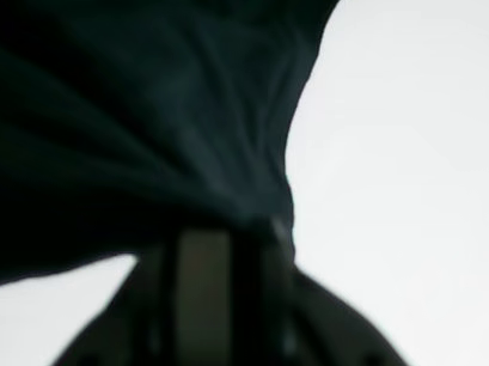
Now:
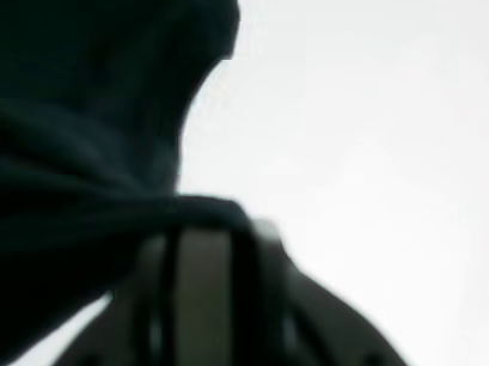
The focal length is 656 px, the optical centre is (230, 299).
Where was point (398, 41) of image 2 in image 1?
out of view
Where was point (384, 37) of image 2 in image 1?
out of view
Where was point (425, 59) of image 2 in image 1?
out of view
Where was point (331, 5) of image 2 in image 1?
out of view
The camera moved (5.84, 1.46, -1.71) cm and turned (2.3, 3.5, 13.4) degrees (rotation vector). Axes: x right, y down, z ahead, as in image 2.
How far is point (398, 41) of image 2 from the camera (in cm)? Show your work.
In image 1: out of view, so can't triangulate
Estimated depth ≈ 38.1 cm
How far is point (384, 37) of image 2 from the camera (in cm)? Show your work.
In image 1: out of view, so can't triangulate
Estimated depth ≈ 37.6 cm
